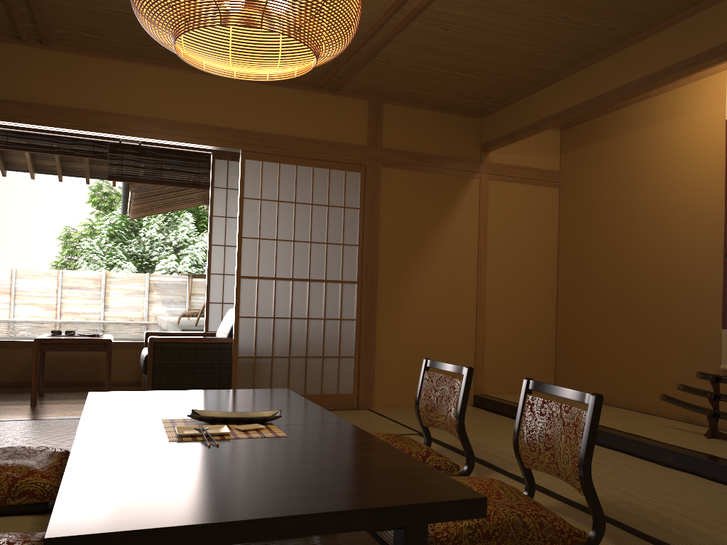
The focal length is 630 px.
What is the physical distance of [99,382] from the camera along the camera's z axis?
5820 millimetres

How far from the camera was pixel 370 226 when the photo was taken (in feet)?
16.4

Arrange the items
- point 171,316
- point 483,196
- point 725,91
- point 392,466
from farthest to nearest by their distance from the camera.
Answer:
point 171,316
point 483,196
point 725,91
point 392,466

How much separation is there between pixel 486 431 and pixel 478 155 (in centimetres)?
240

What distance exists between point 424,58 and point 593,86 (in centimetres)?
113

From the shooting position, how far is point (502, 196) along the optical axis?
5.47 meters

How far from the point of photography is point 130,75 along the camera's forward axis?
438cm

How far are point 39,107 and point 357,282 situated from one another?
2.53m

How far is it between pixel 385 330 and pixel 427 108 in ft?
6.12

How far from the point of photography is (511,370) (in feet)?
18.0

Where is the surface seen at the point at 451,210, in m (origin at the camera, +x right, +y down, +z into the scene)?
(0.74, -0.63, 5.29)

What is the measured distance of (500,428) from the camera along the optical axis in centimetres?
436

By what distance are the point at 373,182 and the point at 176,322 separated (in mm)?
4960

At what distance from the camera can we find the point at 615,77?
13.0 ft

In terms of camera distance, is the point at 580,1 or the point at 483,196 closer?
the point at 580,1

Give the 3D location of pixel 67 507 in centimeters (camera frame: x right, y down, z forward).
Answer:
(-65, 49, 139)

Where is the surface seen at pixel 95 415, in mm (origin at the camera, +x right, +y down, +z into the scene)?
(-1053, 513, 2473)

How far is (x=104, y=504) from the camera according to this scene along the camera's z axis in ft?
4.67

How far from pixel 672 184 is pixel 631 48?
115cm

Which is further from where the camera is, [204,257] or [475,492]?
[204,257]

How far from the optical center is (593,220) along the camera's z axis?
17.3 ft

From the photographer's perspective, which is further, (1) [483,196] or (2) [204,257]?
(2) [204,257]

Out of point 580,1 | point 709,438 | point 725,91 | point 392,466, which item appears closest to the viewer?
point 392,466
